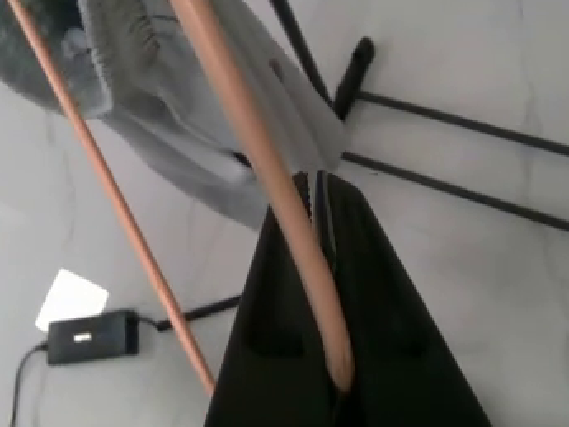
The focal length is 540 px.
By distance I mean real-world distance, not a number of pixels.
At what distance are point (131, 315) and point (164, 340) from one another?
9.2cm

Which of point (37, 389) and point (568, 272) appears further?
point (37, 389)

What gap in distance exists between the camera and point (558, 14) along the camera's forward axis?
113.8 centimetres

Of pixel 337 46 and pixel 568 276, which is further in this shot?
pixel 337 46

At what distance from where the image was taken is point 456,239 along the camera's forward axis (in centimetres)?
107.8

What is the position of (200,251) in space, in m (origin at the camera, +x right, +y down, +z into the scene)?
(-0.193, 0.087, 1.223)

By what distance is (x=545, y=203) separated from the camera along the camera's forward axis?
1048 mm

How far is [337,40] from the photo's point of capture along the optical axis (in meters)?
1.269

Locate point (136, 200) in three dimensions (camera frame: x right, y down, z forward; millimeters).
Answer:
(-363, -32, 1300)

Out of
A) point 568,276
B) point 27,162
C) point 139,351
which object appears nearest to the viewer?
point 568,276

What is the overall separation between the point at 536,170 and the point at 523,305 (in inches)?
10.56

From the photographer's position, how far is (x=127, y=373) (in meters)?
1.178

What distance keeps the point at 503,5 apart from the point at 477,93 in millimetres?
216

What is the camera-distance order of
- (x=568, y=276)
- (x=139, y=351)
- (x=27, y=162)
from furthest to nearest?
1. (x=27, y=162)
2. (x=139, y=351)
3. (x=568, y=276)

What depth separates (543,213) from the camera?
104.1 centimetres

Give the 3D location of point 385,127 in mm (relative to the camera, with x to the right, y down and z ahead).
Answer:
(220, -188, 1179)

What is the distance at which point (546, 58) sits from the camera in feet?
3.678

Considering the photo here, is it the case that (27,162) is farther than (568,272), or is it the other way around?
(27,162)

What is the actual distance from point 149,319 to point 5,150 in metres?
0.672

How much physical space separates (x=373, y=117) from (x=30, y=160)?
36.06 inches

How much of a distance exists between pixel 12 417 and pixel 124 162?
2.154 feet

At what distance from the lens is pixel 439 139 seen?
44.77 inches

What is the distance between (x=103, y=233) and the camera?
1299 mm
